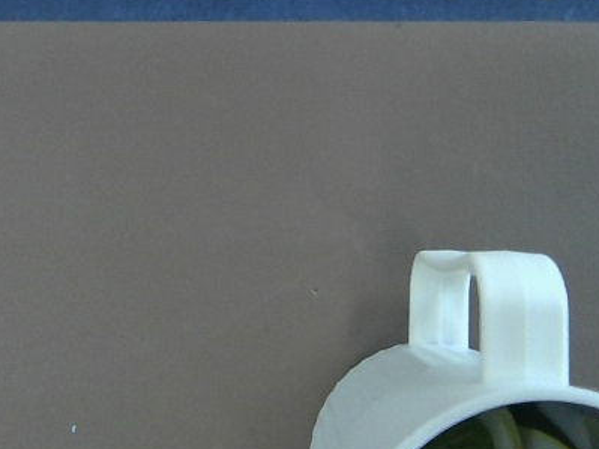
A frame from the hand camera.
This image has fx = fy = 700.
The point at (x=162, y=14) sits 23.7 cm from the camera.
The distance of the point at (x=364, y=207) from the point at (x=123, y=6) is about 10.8 cm.
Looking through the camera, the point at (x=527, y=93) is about 24.3 cm away.
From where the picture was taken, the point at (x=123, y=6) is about 23.7 cm away.
